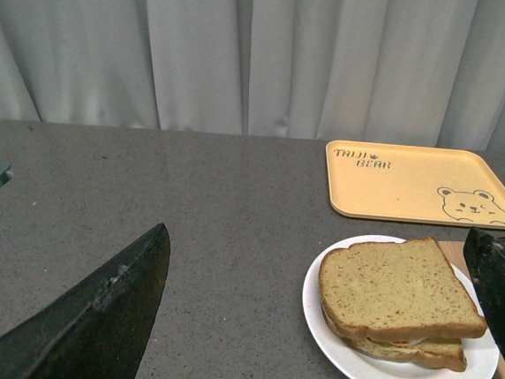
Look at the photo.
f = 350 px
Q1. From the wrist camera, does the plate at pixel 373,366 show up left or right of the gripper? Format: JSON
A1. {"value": "right"}

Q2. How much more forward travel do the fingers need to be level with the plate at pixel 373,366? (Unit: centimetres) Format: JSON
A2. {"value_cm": 12.1}

